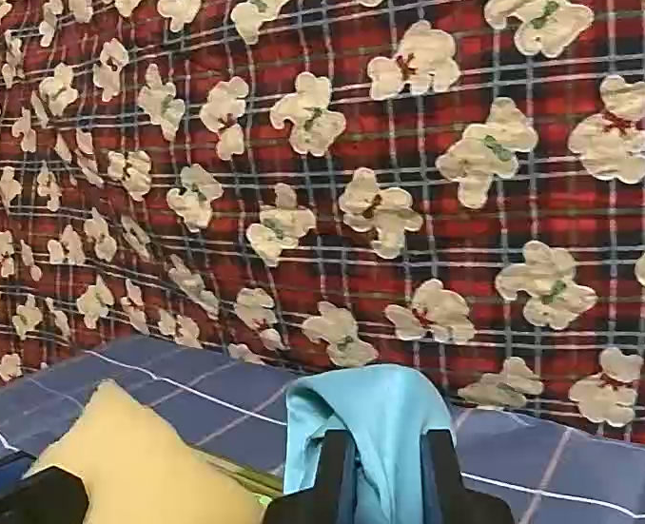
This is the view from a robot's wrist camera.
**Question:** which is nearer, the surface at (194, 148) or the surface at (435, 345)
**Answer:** surface at (435, 345)

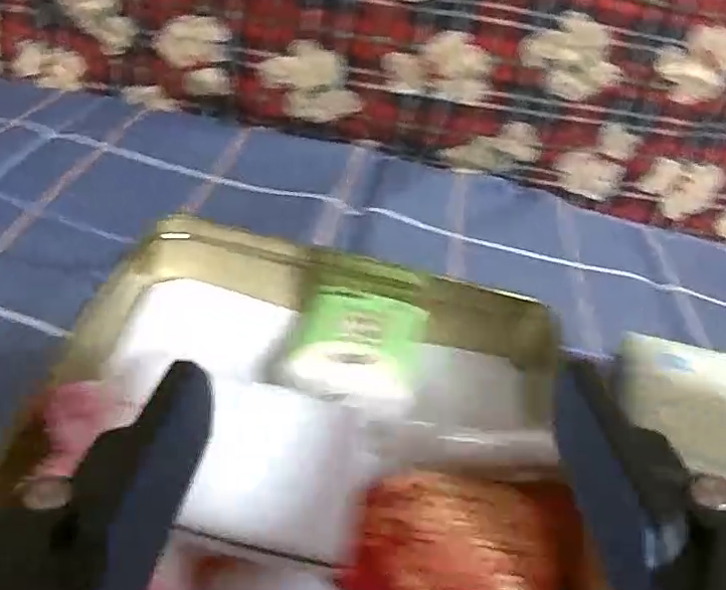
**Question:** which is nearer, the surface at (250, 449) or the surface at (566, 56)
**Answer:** surface at (250, 449)

